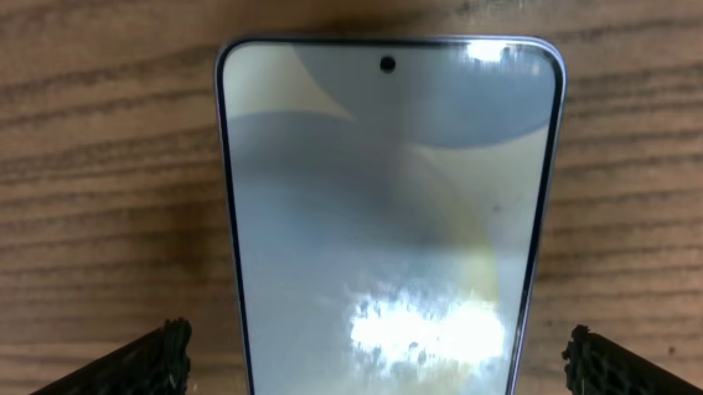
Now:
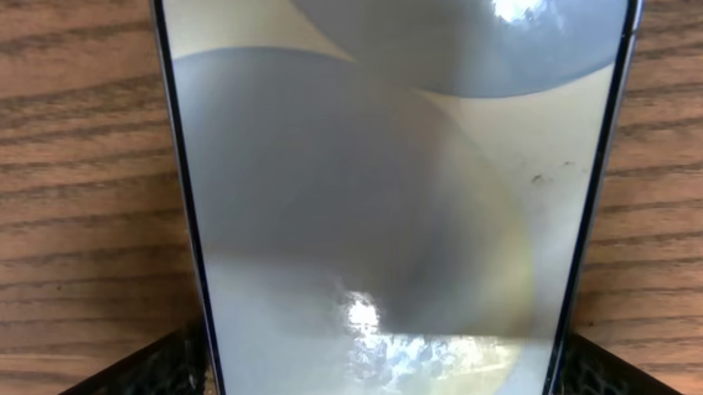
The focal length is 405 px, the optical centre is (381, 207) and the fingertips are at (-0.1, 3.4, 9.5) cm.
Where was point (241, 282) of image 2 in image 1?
[272, 288]
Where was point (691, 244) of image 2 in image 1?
[623, 259]
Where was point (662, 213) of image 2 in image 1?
[598, 234]
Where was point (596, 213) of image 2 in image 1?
[543, 234]
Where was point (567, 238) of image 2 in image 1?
[520, 253]
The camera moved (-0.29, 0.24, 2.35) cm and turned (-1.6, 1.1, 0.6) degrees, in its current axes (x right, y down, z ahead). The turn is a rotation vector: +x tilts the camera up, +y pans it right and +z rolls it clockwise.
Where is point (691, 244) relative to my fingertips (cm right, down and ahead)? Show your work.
In image 1: (623, 259)
Lens distortion: small
Corrected for the turn = (623, 259) rotated by (1.6, -1.1, -0.6) degrees = (612, 245)
Shift in x = 612 - 691 = -79 px
Pixels from centre = 612 - 381 = 231 px
Depth = (focal length * move right - pixels from centre * move ahead) / shift = (405 * (-0.29) - 231 * 2.35) / (-79) = (-117.45 - 542.85) / (-79) = -660.3 / (-79) = 8.4 cm
Right of the camera = (x - centre x) * depth / focal length = (691 - 381) * 8.4 / 405 = 6.4 cm
Down from the camera = (y - centre y) * depth / focal length = (244 - 207) * 8.4 / 405 = 0.8 cm
From the fingertips = (right, down, depth) - fingertips = (6.4, 0.8, 8.4) - (-0.1, 3.4, 9.5) = (6.5, -2.6, -1.1) cm
Would the fingertips close on that exact spot? no
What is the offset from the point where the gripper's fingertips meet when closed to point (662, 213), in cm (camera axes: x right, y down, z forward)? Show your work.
In image 1: (598, 234)
Lens distortion: small
Corrected for the turn = (598, 234) rotated by (1.6, -1.1, -0.6) degrees = (588, 220)
Shift in x = 588 - 662 = -74 px
Pixels from centre = 588 - 381 = 207 px
Depth = (focal length * move right - pixels from centre * move ahead) / shift = (405 * (-0.29) - 207 * 2.35) / (-74) = (-117.45 - 486.45) / (-74) = -603.9 / (-74) = 8.2 cm
Right of the camera = (x - centre x) * depth / focal length = (662 - 381) * 8.2 / 405 = 5.7 cm
Down from the camera = (y - centre y) * depth / focal length = (213 - 207) * 8.2 / 405 = 0.1 cm
From the fingertips = (right, down, depth) - fingertips = (5.7, 0.1, 8.2) - (-0.1, 3.4, 9.5) = (5.8, -3.3, -1.3) cm
Would the fingertips close on that exact spot? no
